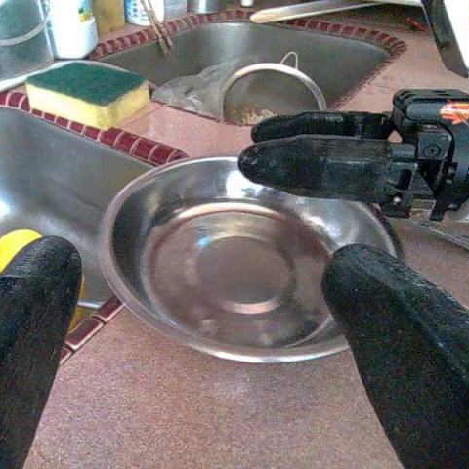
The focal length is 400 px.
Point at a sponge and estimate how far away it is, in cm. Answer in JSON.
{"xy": [94, 95], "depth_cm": 34.4}
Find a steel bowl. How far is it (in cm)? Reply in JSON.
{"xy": [215, 256], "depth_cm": 22.2}
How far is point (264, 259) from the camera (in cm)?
22.3
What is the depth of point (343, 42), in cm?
61.9
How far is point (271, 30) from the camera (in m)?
0.674
